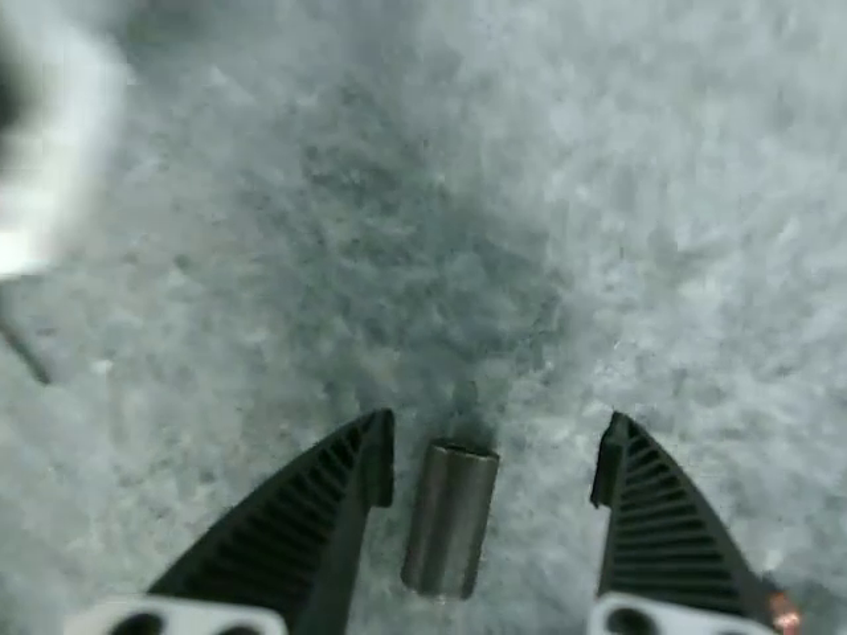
Operator: What does the loose sleeve measure across?
Robot: 2 cm
Operator: What is the true length of the loose sleeve, not its size in pixels?
A. 2 cm
B. 4 cm
Robot: B
